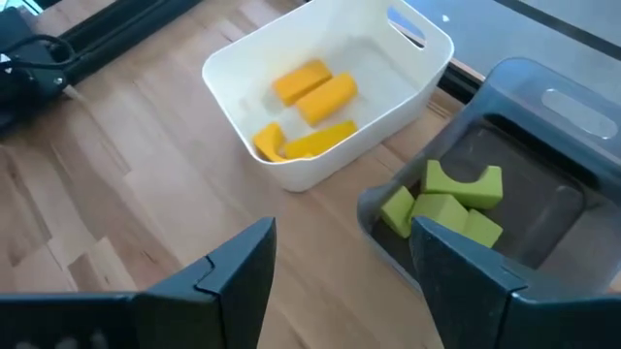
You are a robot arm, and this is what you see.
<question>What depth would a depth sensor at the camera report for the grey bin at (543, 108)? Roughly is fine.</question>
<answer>10 in</answer>
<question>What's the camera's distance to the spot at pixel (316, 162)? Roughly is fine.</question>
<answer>10 in</answer>
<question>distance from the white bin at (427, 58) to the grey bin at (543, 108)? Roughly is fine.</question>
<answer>4 in</answer>
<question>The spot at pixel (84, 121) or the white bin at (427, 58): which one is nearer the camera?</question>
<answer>the white bin at (427, 58)</answer>
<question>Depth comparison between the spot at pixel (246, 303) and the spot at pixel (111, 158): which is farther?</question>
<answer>the spot at pixel (111, 158)</answer>
